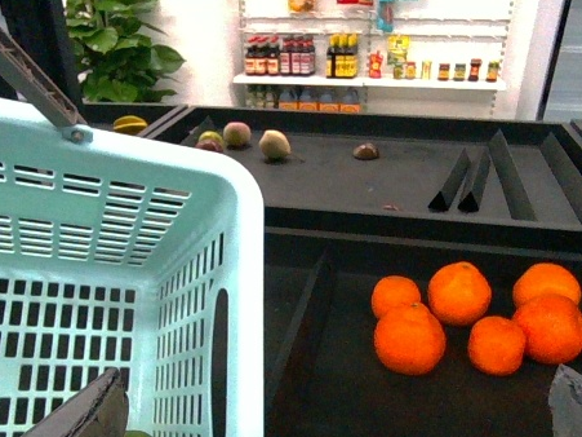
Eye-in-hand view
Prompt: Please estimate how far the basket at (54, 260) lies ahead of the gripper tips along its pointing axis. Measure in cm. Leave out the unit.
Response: 32.4

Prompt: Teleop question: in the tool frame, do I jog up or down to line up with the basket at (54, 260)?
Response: down

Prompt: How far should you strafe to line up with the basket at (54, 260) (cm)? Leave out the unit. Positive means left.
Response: +21.6

